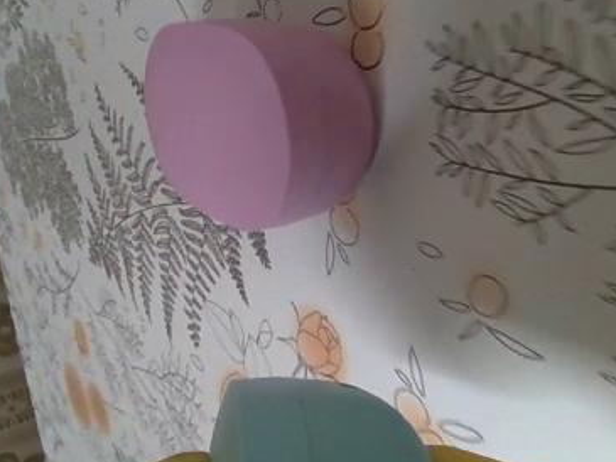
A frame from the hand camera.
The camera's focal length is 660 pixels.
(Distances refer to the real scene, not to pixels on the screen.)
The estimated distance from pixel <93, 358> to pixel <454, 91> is 27.6 cm.
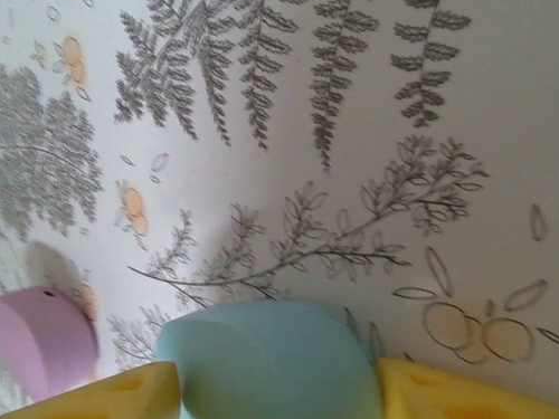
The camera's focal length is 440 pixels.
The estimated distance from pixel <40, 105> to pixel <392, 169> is 15.6 cm.
